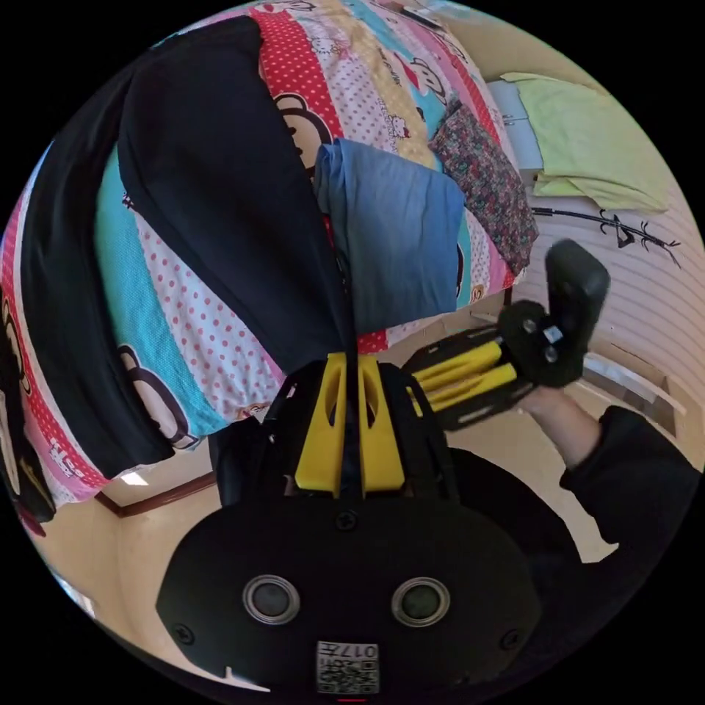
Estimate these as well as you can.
1. How much farther off is the point at column 347, row 237 than the point at column 170, row 360?
5.3 cm
